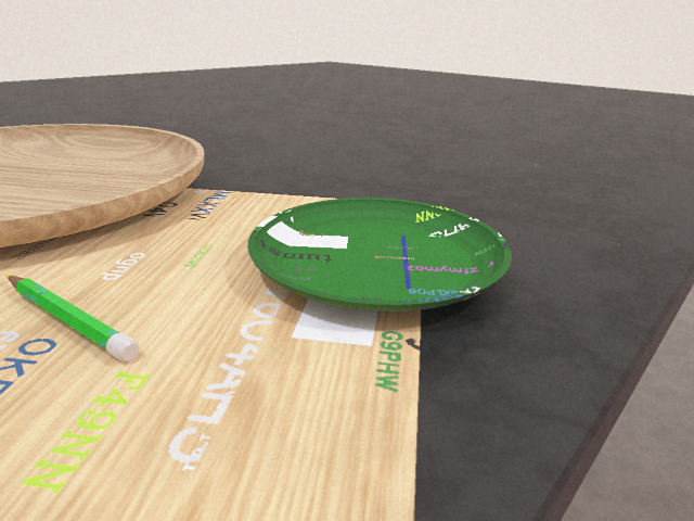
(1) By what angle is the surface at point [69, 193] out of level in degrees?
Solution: 0
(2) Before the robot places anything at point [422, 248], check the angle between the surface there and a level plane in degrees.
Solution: 0
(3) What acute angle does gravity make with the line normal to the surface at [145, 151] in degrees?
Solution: 29
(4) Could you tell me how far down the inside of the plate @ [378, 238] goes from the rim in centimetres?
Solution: 1.1
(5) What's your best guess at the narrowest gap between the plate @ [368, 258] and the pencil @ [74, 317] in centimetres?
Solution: 5.9
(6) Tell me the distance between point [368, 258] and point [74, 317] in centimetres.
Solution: 13.5
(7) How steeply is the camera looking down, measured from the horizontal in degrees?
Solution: 26
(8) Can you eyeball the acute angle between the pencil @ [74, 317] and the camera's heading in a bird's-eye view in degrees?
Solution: 55
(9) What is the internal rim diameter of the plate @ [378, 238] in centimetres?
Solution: 12.4
